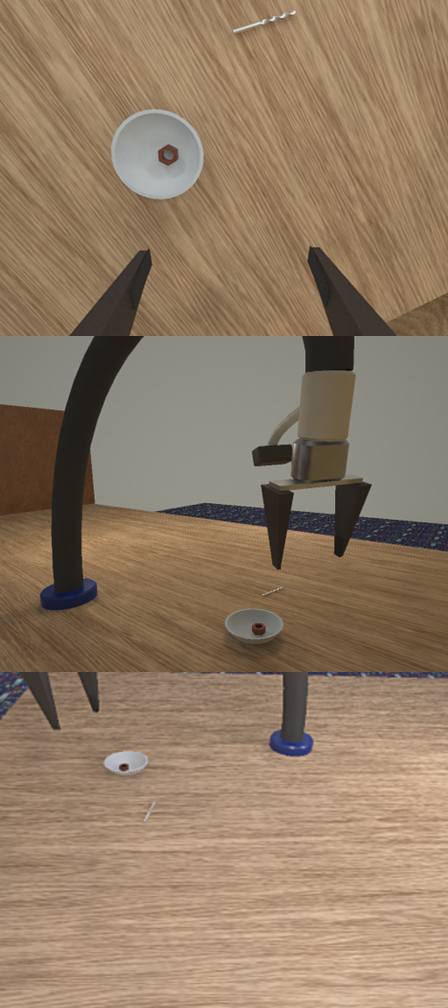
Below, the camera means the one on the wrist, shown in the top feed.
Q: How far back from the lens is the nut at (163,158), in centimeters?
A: About 21.7 centimeters.
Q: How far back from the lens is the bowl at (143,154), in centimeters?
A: The bowl at (143,154) sits about 22.2 centimeters away.
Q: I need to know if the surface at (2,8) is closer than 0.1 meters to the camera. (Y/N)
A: N
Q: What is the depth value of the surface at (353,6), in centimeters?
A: Depth: 20.0 centimeters.
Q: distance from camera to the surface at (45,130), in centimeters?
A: 22.0 centimeters.
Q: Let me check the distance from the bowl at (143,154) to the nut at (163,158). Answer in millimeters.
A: Straight line: 20 millimeters.
